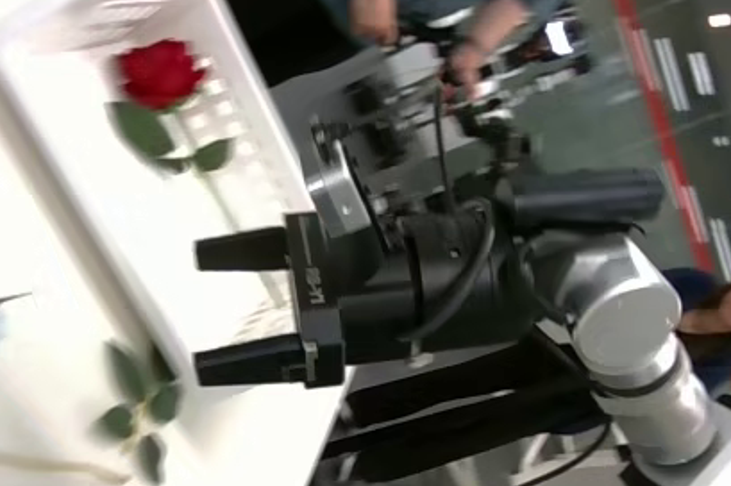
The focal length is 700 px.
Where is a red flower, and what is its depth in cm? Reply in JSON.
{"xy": [161, 74], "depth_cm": 69.2}
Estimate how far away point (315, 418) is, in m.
0.89
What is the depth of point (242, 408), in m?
0.75
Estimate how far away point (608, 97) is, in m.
4.47
